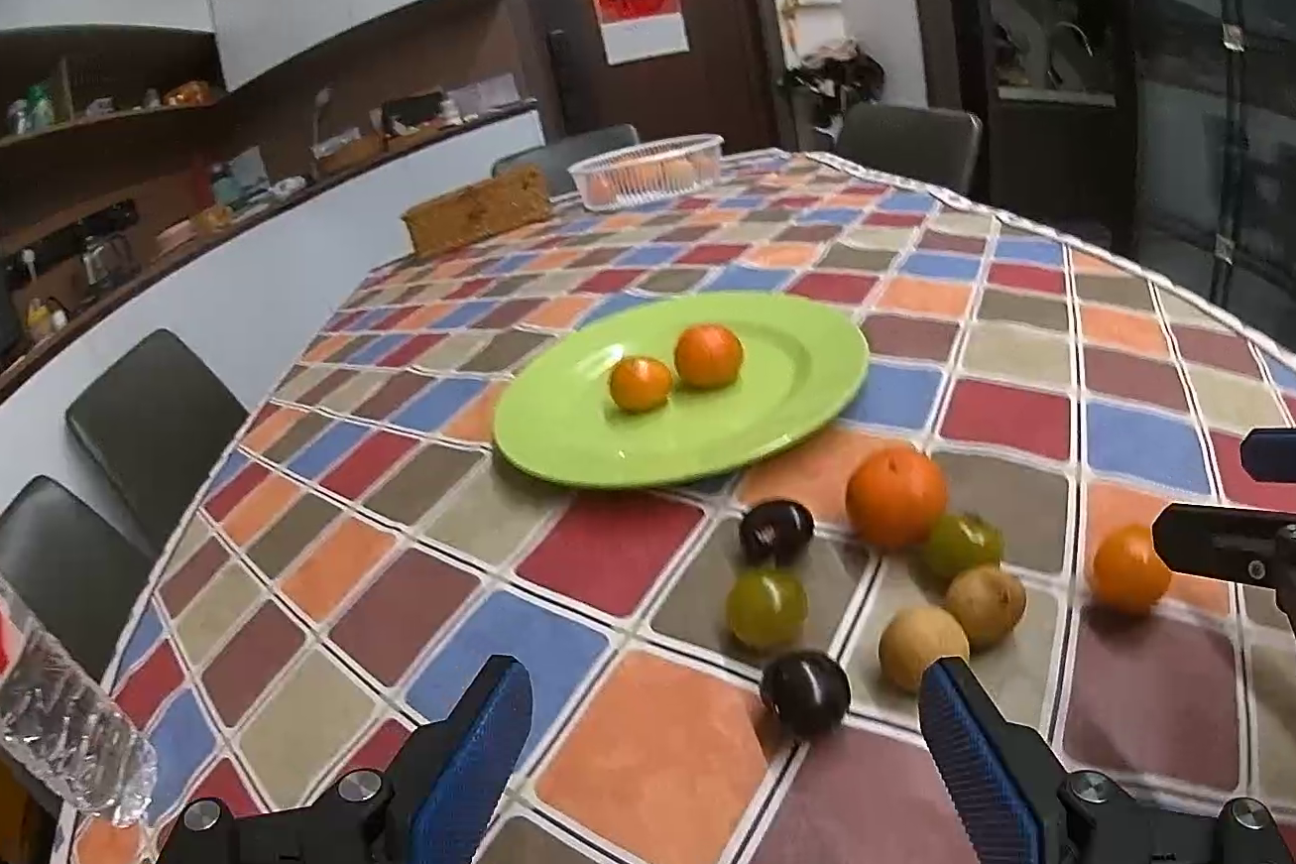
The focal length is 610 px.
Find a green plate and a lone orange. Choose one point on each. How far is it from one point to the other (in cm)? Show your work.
Green plate: at (782, 416), depth ≈ 29.5 cm
Lone orange: at (1129, 569), depth ≈ 17.6 cm
Gap in the image plane ≈ 12.9 cm
Depth gap = 29.5 - 17.6 = 11.9 cm
Distance = √(gap in the image plane² + depth gap²) = √(12.9² + 11.9²) = 17.6 cm
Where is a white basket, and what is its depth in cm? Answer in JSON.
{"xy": [646, 170], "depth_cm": 83.2}
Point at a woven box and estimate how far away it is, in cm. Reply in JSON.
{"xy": [477, 212], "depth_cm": 87.5}
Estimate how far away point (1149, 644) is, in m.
0.17
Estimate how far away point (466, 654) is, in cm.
22.6
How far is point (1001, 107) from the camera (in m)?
1.63
